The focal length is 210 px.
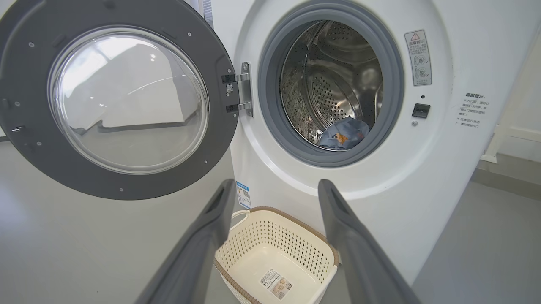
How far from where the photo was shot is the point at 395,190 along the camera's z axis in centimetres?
37.0

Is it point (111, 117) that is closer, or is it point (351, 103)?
point (111, 117)

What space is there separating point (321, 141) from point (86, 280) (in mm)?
749

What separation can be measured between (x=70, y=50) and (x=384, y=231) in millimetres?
653

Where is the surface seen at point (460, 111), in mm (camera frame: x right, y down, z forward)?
(261, -51, 270)

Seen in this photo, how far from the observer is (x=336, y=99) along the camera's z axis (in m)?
0.704

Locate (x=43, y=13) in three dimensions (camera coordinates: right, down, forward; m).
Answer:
(-0.344, -0.209, 0.296)

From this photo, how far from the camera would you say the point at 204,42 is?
43.1 centimetres

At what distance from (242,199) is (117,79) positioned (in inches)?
20.67

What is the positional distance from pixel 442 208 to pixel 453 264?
0.376 metres

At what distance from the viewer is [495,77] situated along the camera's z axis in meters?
0.235

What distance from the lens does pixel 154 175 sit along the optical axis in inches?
18.65

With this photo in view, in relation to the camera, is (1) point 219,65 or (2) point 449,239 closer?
(1) point 219,65

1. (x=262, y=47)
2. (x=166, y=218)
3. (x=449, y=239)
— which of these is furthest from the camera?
(x=166, y=218)

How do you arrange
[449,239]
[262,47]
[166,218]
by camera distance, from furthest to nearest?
[166,218] > [449,239] > [262,47]

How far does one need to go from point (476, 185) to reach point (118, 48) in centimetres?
125.4

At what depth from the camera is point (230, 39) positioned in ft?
1.608

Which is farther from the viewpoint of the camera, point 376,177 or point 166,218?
point 166,218

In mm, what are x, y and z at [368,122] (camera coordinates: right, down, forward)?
(330, -89, 676)

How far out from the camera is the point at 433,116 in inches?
12.04

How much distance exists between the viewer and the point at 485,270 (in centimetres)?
51.1

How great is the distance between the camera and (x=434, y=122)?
30.6 cm

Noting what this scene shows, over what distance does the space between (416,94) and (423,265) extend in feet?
1.076
